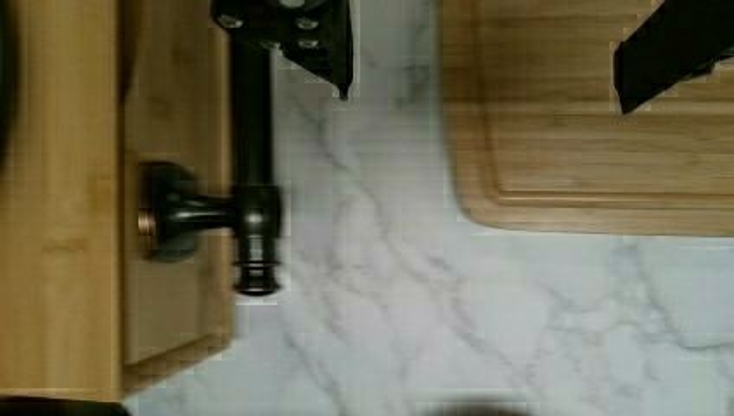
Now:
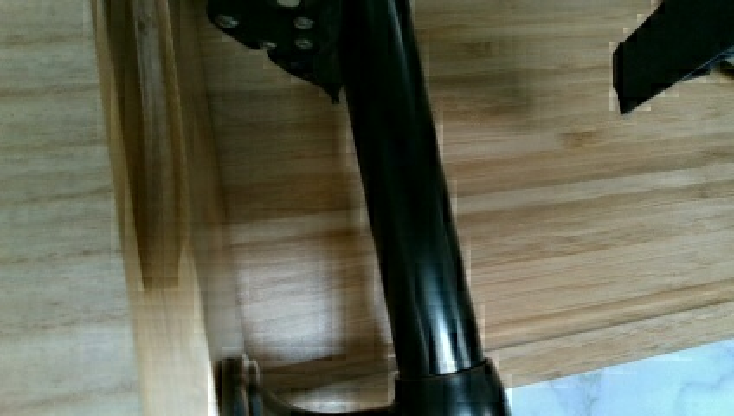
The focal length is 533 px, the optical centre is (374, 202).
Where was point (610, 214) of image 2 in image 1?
out of view
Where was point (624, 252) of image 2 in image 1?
out of view
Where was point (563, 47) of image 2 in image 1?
out of view
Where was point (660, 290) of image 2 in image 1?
out of view
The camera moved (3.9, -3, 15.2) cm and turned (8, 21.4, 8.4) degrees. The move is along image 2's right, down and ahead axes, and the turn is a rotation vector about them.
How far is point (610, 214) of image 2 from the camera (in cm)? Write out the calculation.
In image 1: out of view, so can't triangulate
Depth ≈ 23.0 cm
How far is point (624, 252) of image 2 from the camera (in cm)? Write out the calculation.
In image 1: out of view, so can't triangulate
Depth ≈ 22.9 cm
